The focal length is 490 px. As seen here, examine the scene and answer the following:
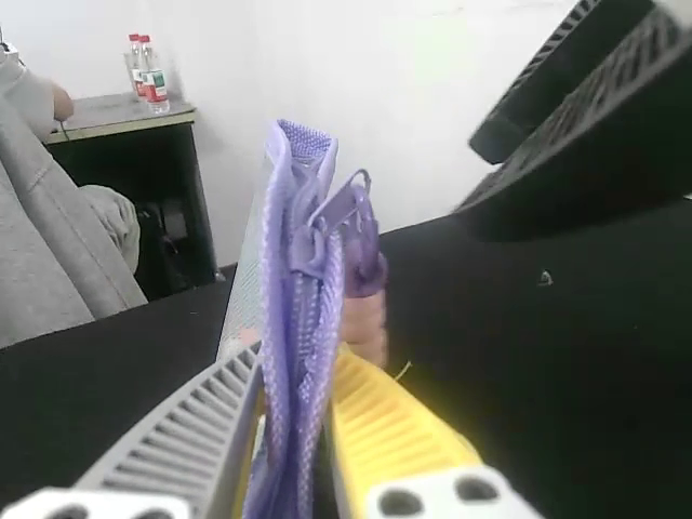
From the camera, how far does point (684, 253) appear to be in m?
0.520

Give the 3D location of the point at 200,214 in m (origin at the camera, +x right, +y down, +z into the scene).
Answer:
(-0.393, -0.116, 1.461)

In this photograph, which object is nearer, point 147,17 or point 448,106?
point 448,106

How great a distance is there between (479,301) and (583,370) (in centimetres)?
11.1

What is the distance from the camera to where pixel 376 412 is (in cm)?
9.8

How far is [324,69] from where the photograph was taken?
114.0cm

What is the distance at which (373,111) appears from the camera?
1.102 meters

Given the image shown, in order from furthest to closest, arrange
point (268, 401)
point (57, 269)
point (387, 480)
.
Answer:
point (57, 269)
point (268, 401)
point (387, 480)

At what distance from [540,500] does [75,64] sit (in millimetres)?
1427

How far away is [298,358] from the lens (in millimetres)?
113

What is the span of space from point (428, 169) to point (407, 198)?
0.108 meters

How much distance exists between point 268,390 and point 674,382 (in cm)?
36.5

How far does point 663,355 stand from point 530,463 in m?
0.166

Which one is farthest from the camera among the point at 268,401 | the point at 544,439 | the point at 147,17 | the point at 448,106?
the point at 147,17

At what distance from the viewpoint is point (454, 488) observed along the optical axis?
0.245 feet

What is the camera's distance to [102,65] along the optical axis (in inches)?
52.03

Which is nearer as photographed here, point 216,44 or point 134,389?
point 134,389

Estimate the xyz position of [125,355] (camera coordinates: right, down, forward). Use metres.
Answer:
(-0.170, 0.083, 0.405)

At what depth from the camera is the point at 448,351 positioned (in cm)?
39.5

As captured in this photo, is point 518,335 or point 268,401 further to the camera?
point 518,335

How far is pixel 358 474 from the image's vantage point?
0.265ft

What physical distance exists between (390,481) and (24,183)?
563mm

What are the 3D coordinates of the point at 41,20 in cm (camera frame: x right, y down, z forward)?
(-72.1, -57.8, 121.4)
